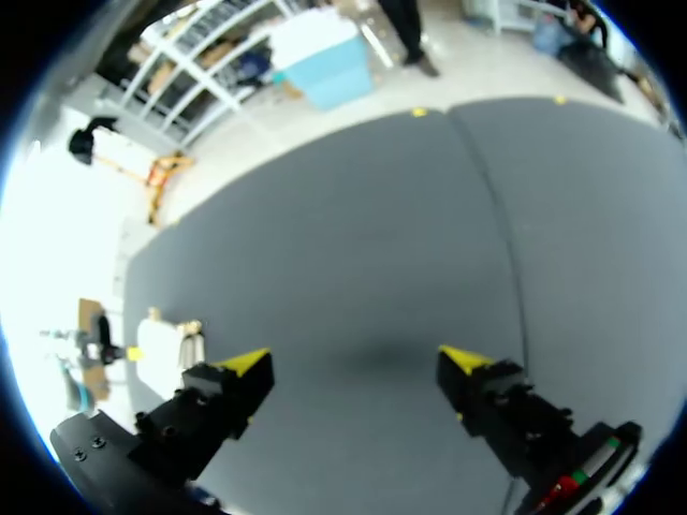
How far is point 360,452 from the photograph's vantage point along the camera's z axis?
191 millimetres

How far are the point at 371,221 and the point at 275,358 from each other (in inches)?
7.86

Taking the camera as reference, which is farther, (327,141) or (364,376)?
(327,141)

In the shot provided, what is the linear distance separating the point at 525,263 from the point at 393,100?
1579 millimetres

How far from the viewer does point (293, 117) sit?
155.4 centimetres

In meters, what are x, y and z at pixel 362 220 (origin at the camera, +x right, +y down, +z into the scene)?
(0.010, -0.052, 0.252)

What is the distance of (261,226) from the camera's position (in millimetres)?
309

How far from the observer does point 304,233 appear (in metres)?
0.277

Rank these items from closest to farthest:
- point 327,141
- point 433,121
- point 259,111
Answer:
point 433,121
point 327,141
point 259,111

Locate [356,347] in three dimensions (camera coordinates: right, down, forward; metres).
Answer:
(0.003, 0.082, 0.223)

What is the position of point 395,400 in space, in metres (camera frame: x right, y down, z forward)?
(0.042, 0.133, 0.196)

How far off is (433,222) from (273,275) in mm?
202

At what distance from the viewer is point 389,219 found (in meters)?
0.241

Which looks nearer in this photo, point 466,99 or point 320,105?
point 466,99

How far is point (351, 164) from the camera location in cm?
27.7

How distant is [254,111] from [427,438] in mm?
2737

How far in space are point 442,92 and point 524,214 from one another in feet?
5.107

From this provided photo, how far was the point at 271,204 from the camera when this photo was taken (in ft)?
1.026

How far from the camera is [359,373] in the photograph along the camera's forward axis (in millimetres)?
215

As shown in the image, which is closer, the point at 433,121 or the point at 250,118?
the point at 433,121

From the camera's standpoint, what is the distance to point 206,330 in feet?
1.021

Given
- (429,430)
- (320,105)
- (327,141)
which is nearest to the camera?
(429,430)

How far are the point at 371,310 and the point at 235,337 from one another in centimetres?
20.3
